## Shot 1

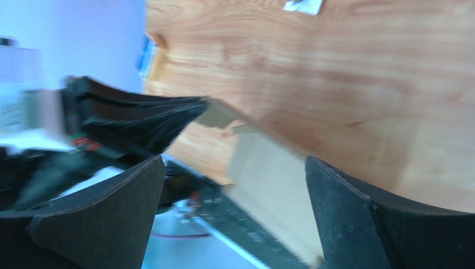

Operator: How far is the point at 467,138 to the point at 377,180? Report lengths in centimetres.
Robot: 11.0cm.
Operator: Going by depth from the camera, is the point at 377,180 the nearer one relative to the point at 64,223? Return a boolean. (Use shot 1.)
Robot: False
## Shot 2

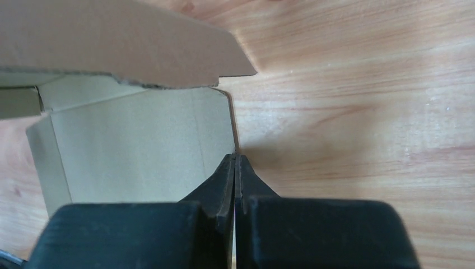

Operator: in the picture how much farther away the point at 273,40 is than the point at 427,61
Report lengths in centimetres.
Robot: 2.9cm.
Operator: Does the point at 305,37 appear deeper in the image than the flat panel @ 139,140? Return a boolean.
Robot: False
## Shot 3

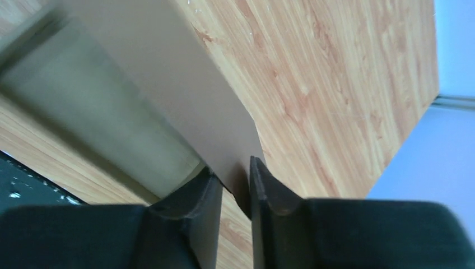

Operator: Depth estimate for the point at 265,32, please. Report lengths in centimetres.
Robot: 30.0cm.
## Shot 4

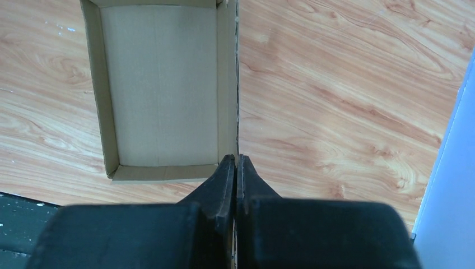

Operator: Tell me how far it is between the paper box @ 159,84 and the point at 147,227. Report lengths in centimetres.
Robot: 29.1cm.
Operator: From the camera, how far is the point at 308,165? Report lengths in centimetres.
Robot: 36.0cm.
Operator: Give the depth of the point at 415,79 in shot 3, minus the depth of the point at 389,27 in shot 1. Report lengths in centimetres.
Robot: 24.7cm.
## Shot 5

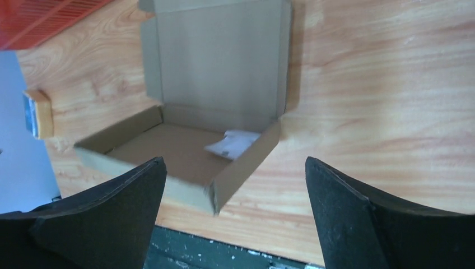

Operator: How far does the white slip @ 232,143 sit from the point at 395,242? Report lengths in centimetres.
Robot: 22.5cm.
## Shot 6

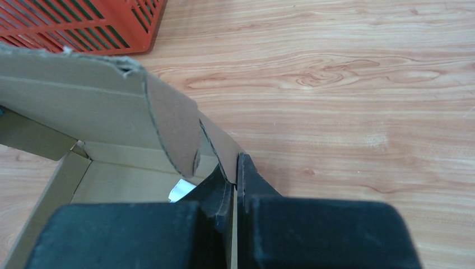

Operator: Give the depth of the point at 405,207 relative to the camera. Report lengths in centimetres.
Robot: 18.7cm.
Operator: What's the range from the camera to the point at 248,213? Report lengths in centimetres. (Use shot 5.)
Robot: 34.6cm.
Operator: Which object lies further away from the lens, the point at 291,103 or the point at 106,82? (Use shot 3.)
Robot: The point at 291,103.
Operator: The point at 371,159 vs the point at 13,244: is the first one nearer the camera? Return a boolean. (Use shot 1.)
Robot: False
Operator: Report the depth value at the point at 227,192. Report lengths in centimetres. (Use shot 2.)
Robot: 9.0cm.
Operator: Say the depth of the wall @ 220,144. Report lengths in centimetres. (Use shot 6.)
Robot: 11.9cm.
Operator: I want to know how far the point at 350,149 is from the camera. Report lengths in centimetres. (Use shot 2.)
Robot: 12.0cm.
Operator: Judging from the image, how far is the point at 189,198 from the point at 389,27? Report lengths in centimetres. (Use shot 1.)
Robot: 52.8cm.
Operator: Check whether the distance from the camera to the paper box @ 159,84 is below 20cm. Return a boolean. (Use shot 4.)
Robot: False
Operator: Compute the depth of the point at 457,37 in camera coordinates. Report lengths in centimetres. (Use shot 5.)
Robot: 19.1cm.
